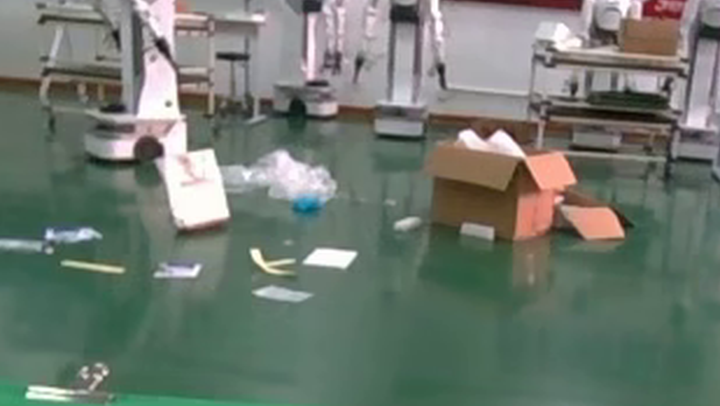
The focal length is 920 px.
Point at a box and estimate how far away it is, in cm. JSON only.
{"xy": [499, 190], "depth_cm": 433.4}
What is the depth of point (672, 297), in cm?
397.7
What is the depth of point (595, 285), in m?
4.074
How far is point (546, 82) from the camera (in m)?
7.067
